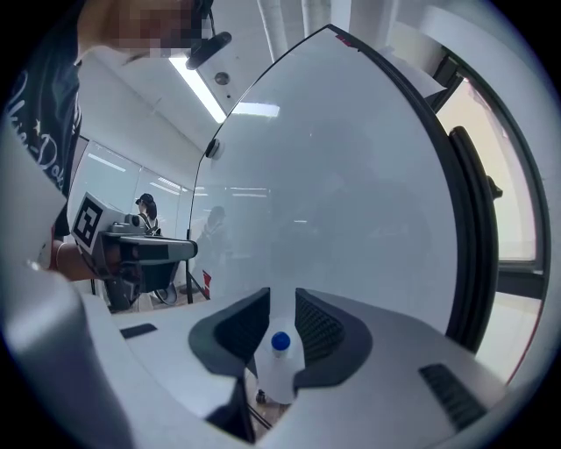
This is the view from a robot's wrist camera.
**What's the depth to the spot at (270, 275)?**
roughly 8.5 inches

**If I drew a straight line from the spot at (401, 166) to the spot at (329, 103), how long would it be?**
roughly 6.1 inches

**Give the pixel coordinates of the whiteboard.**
(343, 167)

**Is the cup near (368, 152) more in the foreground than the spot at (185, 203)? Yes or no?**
cup not found

